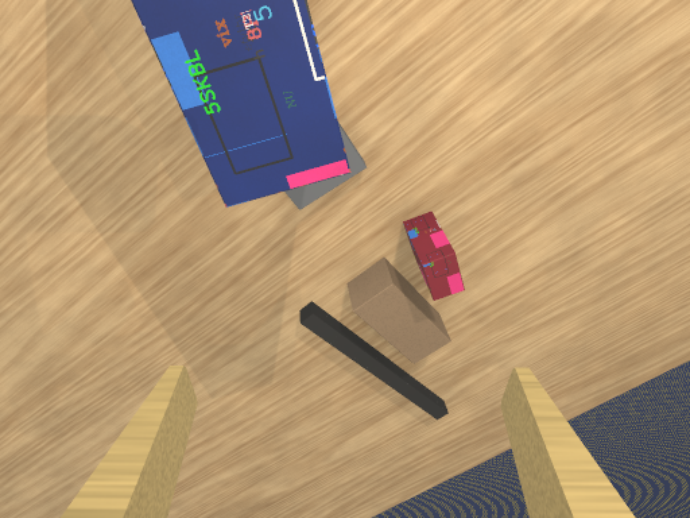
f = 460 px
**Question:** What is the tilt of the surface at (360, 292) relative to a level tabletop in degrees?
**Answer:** 90

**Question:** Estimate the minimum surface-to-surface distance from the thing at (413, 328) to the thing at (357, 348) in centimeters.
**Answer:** 4

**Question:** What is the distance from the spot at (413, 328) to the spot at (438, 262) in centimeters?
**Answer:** 10

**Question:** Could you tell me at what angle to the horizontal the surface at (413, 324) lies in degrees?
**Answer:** 0

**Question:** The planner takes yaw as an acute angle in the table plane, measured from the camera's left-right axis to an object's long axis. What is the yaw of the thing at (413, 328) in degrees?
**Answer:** 51

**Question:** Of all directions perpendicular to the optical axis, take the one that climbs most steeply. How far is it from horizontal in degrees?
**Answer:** 36

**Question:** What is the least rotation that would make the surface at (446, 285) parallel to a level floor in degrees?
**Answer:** 0

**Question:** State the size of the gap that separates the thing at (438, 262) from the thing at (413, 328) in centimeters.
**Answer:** 2

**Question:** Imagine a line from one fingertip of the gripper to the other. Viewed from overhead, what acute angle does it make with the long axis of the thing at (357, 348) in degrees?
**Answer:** 49

